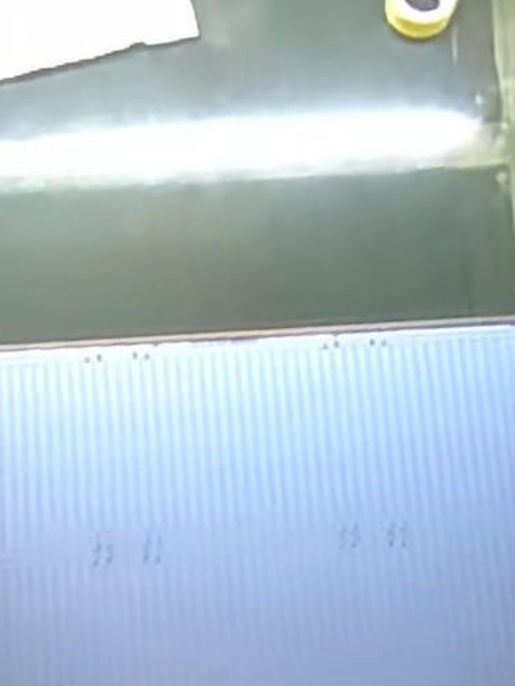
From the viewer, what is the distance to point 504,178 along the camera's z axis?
568 mm

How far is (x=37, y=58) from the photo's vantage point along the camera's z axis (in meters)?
0.572

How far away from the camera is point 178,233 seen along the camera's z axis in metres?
0.545

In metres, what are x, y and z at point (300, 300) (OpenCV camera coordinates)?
(0.024, -0.024, 0.549)

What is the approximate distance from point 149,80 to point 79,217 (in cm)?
9.3

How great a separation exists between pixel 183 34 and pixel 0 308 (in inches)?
7.63

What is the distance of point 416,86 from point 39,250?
240 millimetres

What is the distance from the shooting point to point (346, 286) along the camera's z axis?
0.547 meters

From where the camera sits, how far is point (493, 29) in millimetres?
589

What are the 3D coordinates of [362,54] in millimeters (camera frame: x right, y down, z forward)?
(60, -167, 577)

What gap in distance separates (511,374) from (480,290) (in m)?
0.052

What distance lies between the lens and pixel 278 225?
54.6 centimetres

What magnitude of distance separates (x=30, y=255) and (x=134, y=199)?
0.223ft

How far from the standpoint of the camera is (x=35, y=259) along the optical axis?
54.0cm

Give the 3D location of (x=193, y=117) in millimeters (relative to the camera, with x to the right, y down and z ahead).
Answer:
(-38, -129, 559)

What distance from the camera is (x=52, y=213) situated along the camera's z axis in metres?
0.539

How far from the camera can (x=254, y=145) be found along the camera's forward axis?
0.556 metres

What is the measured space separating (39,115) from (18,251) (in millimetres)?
80
